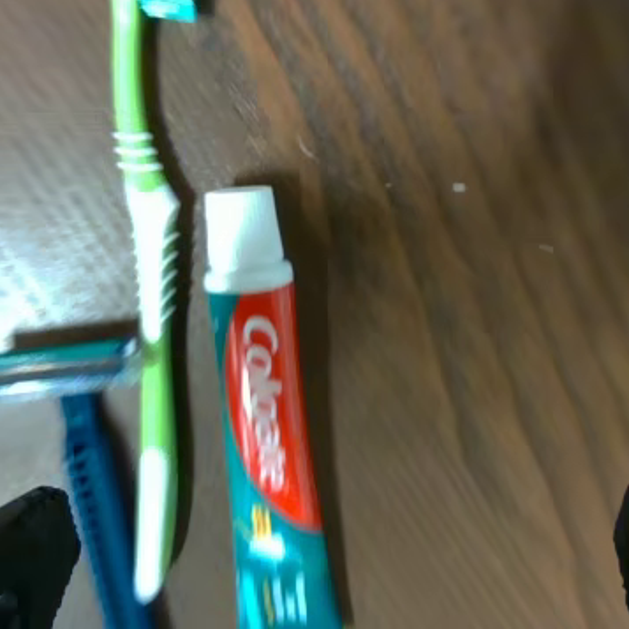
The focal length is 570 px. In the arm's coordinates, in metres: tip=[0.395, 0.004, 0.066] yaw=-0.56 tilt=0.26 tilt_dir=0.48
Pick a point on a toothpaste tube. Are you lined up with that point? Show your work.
Toothpaste tube: pixel (286, 594)
Going straight down, the gripper lands at: (302, 400)
Gap right in the image: about -0.005 m
Gap up in the image: about -0.062 m
Image right, in the arm's axes = (cos(yaw), sin(yaw)) = (cos(-0.56), sin(-0.56)) = (0.847, -0.531)
Image up, in the arm's axes = (-sin(yaw), cos(yaw)) = (0.531, 0.847)
Move = gap right * image right + gap up * image up = -0.005 * (0.847, -0.531) + (-0.062) * (0.531, 0.847) = (-0.037, -0.050) m
New position = tip + move = (0.395, 0.004) + (-0.037, -0.050) = (0.358, -0.046) m
Length of the move = sqrt((-0.037)^2 + (-0.050)^2) = 0.062 m
Lined up (within 0.02 m)? 0.062 >= 0.02, so no
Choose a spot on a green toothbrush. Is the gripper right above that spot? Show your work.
Green toothbrush: pixel (154, 205)
Going straight down, the gripper lands at: (302, 400)
Gap right in the image: about -0.035 m
Gap up in the image: about 0.048 m
Image right, in the arm's axes = (cos(yaw), sin(yaw)) = (cos(-0.56), sin(-0.56)) = (0.847, -0.531)
Image up, in the arm's axes = (-sin(yaw), cos(yaw)) = (0.531, 0.847)
Move = gap right * image right + gap up * image up = -0.035 * (0.847, -0.531) + 0.048 * (0.531, 0.847) = (-0.004, 0.059) m
New position = tip + move = (0.395, 0.004) + (-0.004, 0.059) = (0.391, 0.063) m
Length of the move = sqrt((-0.004)^2 + 0.059^2) = 0.059 m
Lined up (within 0.02 m)? 0.059 >= 0.02, so no
